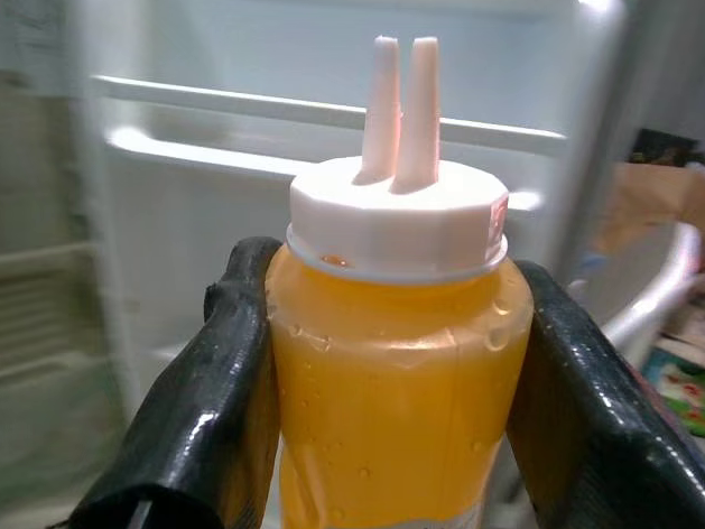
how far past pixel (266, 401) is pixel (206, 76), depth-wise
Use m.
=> Measured from the camera, pixel (206, 76) sits behind pixel (266, 401) by 0.295 meters.
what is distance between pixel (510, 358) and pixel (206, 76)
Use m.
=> distance from pixel (510, 358) to pixel (206, 76) is roughly 0.367 meters
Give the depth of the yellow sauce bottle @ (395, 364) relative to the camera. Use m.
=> Along the camera's viewing axis, the yellow sauce bottle @ (395, 364) is 0.061 meters out.
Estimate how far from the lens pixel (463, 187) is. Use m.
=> From the viewpoint of this photo, pixel (463, 187) is 0.065 meters away.
